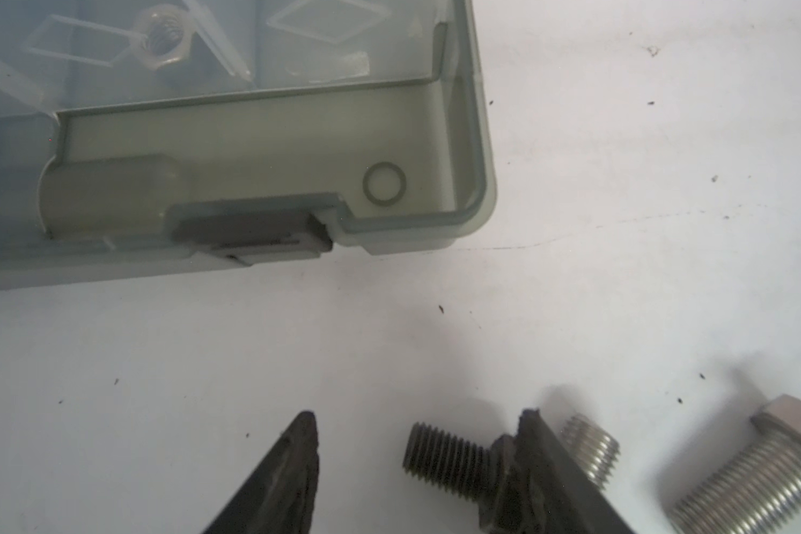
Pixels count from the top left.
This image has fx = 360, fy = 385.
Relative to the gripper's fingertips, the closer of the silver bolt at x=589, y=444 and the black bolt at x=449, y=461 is the black bolt.
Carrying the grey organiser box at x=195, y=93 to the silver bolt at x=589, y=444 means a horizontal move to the right in the frame.
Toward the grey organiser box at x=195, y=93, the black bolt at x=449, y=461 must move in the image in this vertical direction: up.
